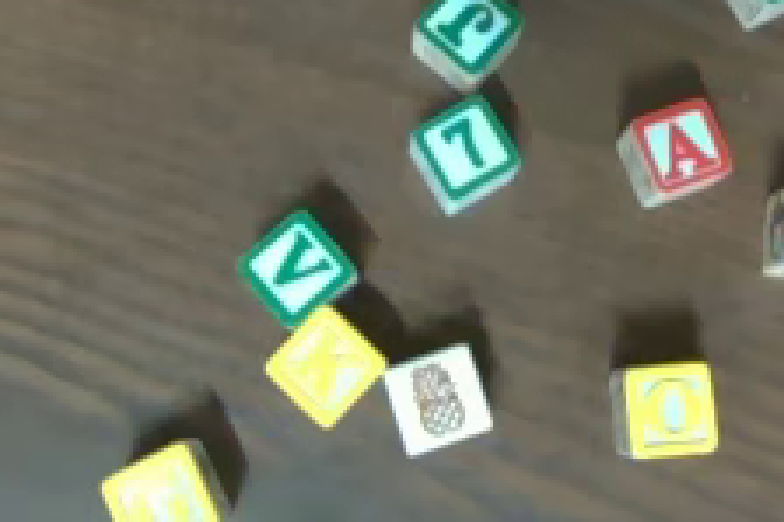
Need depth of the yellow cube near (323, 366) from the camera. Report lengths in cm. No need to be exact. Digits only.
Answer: 38
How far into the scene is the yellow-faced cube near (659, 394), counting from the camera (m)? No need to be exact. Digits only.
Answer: 0.39
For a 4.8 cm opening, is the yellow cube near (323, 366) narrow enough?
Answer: yep
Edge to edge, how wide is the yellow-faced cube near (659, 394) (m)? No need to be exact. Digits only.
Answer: 0.03
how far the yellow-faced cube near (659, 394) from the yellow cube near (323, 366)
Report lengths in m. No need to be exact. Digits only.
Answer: 0.11
